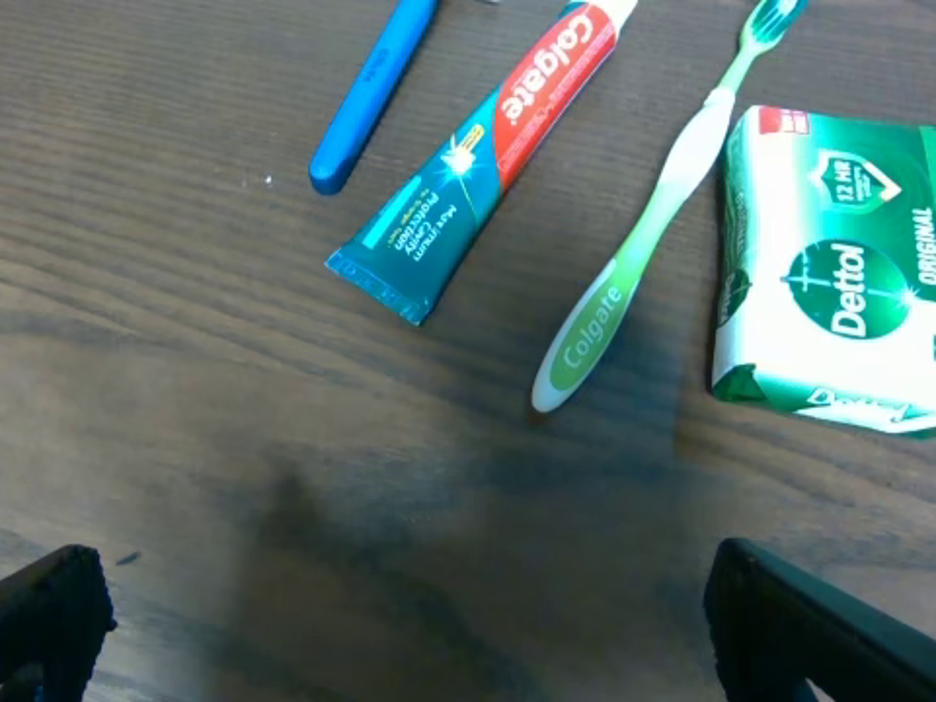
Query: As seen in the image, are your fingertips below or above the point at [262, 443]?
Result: Below
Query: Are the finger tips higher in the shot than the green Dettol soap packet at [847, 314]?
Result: No
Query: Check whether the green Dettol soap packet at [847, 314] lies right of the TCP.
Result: Yes
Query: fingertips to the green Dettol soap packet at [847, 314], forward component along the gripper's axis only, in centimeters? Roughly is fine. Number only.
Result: 7
